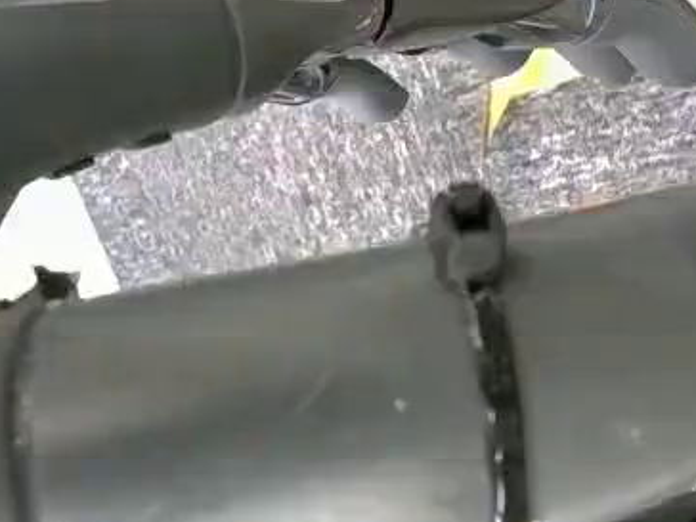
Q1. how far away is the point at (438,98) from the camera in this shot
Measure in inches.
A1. 27 inches

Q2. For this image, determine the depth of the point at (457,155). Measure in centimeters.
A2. 70 centimeters

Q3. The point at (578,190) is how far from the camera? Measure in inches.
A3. 25 inches

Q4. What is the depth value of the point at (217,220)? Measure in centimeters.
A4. 96 centimeters

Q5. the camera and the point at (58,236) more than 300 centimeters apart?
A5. nope

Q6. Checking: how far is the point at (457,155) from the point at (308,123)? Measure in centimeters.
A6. 17 centimeters

